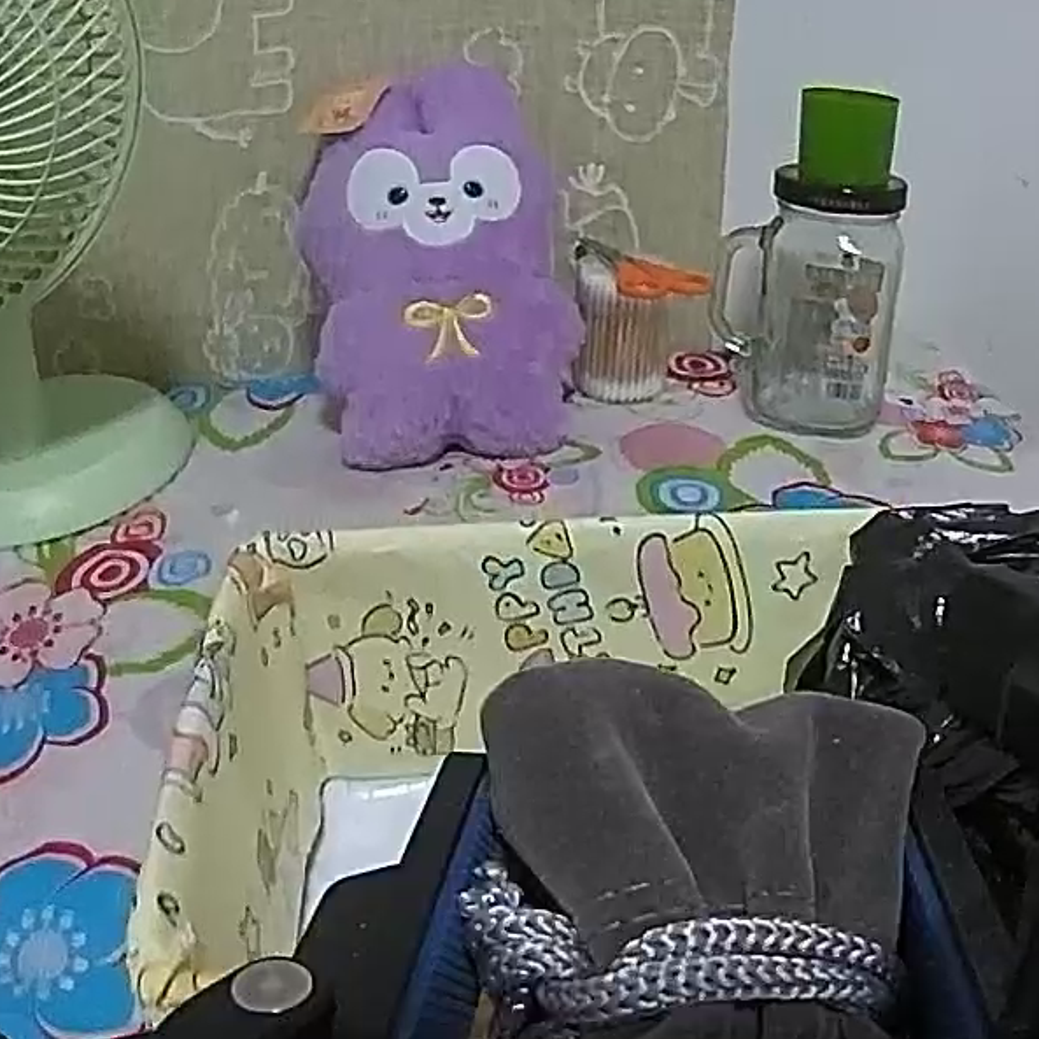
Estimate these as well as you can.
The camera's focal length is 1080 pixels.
**Question:** Hauling the grey drawstring pouch located at (647, 805) over to the purple plush located at (452, 332), which side of the grey drawstring pouch located at (647, 805) is the trailing side, left or right?
**Answer:** right

**Question:** If I add a logo on one half, which half makes it overlap the part of the pale yellow cartoon-print fabric box located at (354, 656), right or left?
**Answer:** left

**Question:** From the camera's view, does putting your hand on the left side of the grey drawstring pouch located at (647, 805) and pushing move the grey drawstring pouch located at (647, 805) toward the purple plush located at (452, 332)?
**Answer:** no

**Question:** In 'the purple plush located at (452, 332) is ___ the camera than the grey drawstring pouch located at (647, 805)', which phrase, farther from or closer to, would make the sentence wrong?
**Answer:** closer to

**Question:** In the OpenGL convention, where the camera looks down the negative z axis, which object has a z value nearer to zero, the purple plush located at (452, 332) or the grey drawstring pouch located at (647, 805)?
**Answer:** the grey drawstring pouch

